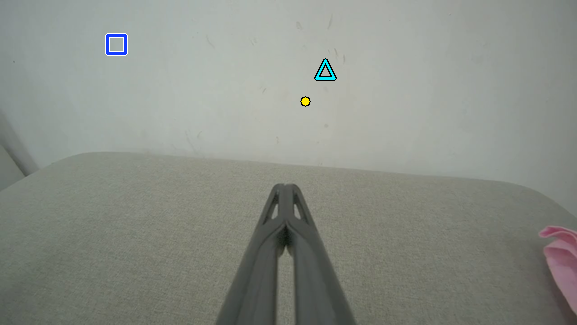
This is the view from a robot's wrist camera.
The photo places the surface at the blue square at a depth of 21.0 in.
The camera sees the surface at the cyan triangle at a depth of 19.1 in.
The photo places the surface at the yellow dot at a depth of 20.8 in.
